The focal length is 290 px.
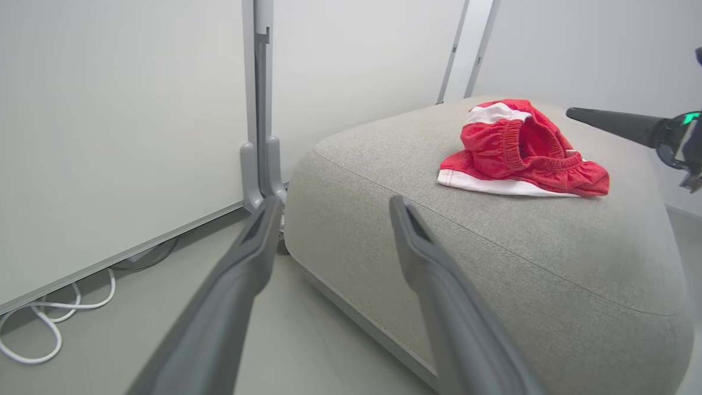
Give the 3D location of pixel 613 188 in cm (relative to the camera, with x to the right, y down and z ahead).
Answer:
(38.8, -1.2, 41.5)

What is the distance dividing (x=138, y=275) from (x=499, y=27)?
1588mm

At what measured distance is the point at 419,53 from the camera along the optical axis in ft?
3.771

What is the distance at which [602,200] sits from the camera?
0.382 meters

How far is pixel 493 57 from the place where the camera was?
4.236 ft

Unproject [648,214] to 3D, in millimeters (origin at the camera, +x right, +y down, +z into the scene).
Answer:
(407, 23, 381)

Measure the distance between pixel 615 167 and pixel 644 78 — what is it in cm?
80.2

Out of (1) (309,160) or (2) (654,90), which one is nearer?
(1) (309,160)

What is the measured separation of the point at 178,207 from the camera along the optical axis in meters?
0.628

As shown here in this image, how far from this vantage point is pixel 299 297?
63.2 centimetres

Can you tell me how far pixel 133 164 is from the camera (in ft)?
1.694

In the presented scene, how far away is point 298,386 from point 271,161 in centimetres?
52.8

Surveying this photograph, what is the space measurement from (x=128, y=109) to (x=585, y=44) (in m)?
1.446

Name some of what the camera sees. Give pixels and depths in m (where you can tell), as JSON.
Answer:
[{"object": "white cable", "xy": [50, 321]}, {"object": "panel post", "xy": [258, 127], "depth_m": 0.721}, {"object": "grey seat", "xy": [497, 257], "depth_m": 0.318}]

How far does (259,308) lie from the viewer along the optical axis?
595 millimetres

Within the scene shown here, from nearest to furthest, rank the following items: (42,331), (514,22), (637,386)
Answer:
1. (637,386)
2. (42,331)
3. (514,22)

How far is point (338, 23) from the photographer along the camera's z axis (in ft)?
2.476

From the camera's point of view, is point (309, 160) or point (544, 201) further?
point (309, 160)
